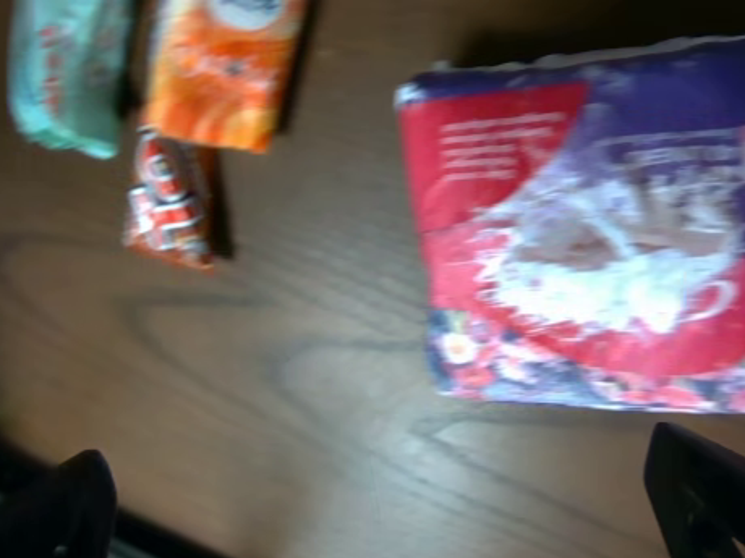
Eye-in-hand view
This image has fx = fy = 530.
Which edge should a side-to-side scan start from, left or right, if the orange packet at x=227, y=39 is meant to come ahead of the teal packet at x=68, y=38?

right

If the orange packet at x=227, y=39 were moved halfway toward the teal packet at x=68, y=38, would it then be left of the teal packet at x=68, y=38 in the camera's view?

no

